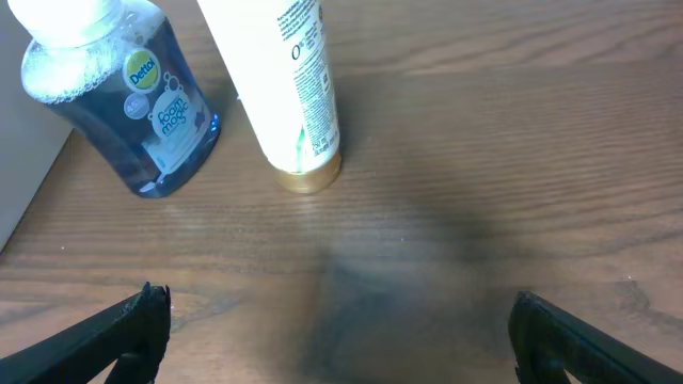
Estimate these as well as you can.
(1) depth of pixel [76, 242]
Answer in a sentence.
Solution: Pixel [76, 242] sits about 224mm away.
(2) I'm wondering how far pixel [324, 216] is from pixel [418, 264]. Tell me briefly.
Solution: About 65mm, straight-line.
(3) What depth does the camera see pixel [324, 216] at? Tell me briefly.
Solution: About 223mm.
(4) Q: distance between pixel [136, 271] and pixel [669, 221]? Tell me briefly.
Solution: Close to 324mm.
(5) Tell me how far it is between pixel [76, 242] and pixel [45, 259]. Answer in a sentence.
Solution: I'd say 20mm.
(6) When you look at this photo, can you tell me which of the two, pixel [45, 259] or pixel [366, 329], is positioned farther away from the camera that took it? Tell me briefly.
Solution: Looks like pixel [45, 259].
